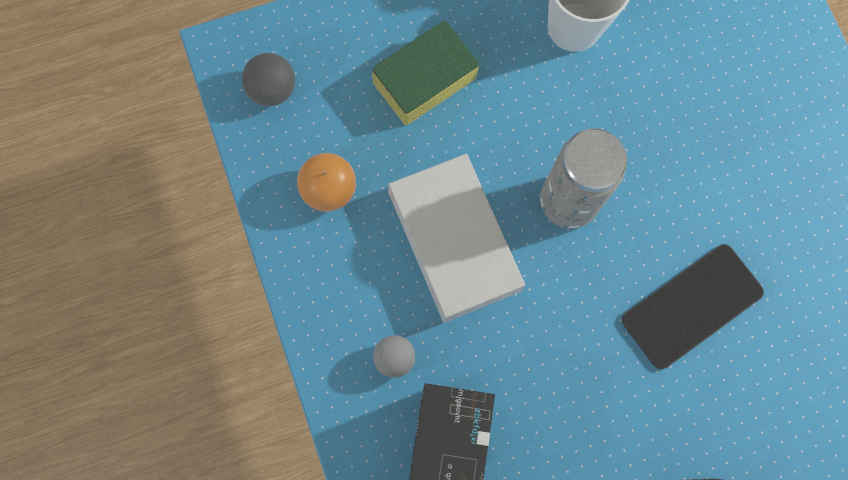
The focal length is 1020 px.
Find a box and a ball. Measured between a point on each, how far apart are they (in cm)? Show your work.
Box: pixel (455, 238), depth: about 104.8 cm
Ball: pixel (268, 79), depth: about 106.3 cm
Gap in the image plane: about 25.7 cm
Depth gap = 106.3 - 104.8 = 1.5 cm
Straight-line distance = sqrt(gap in the image plane^2 + depth gap^2) = sqrt(25.7^2 + 1.5^2) = 25.7 cm
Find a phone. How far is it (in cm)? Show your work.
Location: (692, 306)
Edges: (638, 345), (745, 267)
Size in the image = sqrt((745 - 638)^2 + (345 - 267)^2) = 132 px
Real size: about 14.5 cm
Distance = focal length * real size / size in the image = 1020 * 14.5 / 132 = 112.0 cm
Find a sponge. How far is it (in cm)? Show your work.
Location: (425, 72)
Edges: (385, 99), (465, 45)
Size in the image = sqrt((465 - 385)^2 + (99 - 45)^2) = 97 px
Real size: about 10.5 cm
Distance = focal length * real size / size in the image = 1020 * 10.5 / 97 = 110.4 cm
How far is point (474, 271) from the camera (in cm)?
104.1
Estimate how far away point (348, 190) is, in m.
1.050
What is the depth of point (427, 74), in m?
1.085
